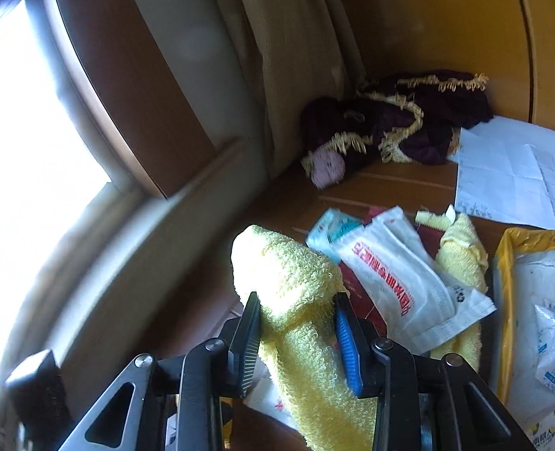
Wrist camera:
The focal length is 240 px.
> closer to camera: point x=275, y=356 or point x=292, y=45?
Point x=275, y=356
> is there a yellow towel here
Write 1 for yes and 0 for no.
1
